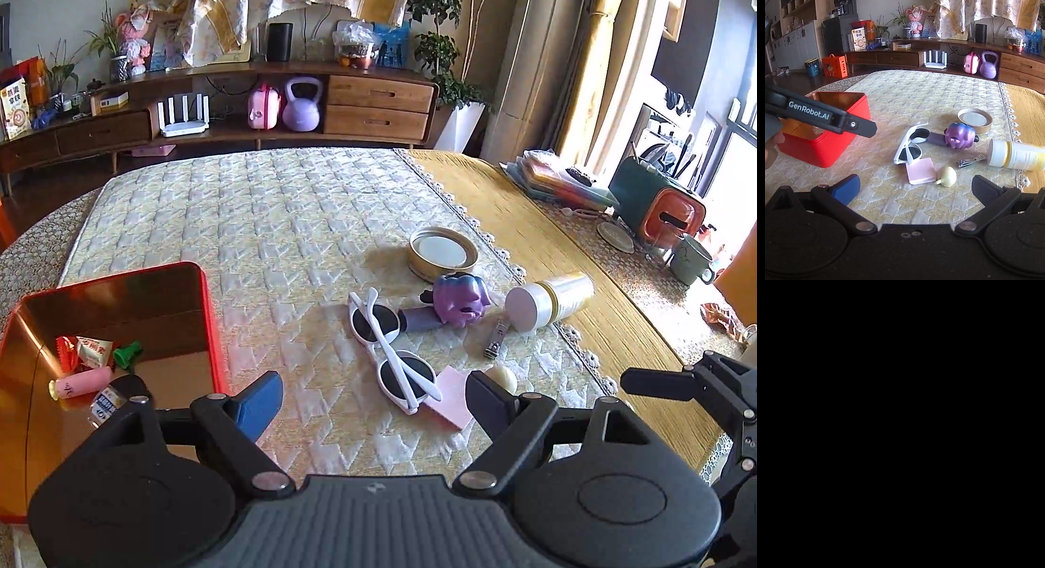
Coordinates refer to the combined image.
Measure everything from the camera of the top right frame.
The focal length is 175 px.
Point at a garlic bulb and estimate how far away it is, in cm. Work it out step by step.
Location: (947, 173)
Endpoints: (945, 187), (948, 166)
Span in pixels = √((948 − 945)² + (187 − 166)²) = 21 px
Actual span ≈ 3.1 cm
Depth = focal length × actual span / span in pixels = 175 × 3.1 / 21 = 25.8 cm
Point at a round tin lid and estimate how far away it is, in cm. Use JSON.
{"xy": [975, 118], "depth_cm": 35.4}
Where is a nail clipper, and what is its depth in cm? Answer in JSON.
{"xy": [969, 161], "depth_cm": 27.6}
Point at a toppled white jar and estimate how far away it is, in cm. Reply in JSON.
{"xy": [1016, 155], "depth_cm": 23.7}
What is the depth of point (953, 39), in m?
1.650
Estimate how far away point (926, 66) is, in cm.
180.6
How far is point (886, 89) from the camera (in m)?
0.541
